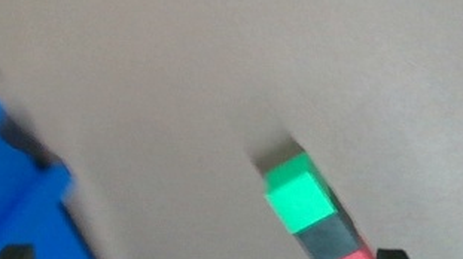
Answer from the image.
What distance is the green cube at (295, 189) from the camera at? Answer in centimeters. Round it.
38 cm

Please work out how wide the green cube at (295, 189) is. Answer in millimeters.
38 mm

